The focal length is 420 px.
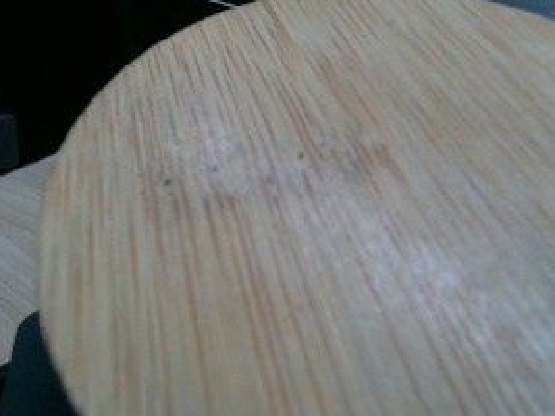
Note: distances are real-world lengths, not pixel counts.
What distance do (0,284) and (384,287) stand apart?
34.5 centimetres

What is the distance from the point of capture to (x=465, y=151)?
6.3 centimetres

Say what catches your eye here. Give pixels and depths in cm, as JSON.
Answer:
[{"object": "round bamboo lid", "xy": [392, 210], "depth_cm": 5.8}]

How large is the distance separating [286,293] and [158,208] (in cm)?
2.3

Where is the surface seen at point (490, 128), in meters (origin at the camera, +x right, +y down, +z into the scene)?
(0.035, -0.013, 0.066)

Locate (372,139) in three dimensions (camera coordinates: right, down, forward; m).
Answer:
(0.015, -0.011, 0.066)

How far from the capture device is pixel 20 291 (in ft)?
1.03

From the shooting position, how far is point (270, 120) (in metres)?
0.07

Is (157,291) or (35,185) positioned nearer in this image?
(157,291)

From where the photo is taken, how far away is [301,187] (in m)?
0.06

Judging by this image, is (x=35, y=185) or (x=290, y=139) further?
(x=35, y=185)

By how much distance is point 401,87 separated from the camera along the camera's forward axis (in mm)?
73

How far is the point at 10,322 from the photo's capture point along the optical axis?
0.29 meters

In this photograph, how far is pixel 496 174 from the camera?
0.196 feet

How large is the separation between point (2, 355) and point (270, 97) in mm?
287

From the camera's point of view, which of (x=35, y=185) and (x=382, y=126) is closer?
(x=382, y=126)

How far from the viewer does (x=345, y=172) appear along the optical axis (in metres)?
0.06

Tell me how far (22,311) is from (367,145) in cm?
31.1
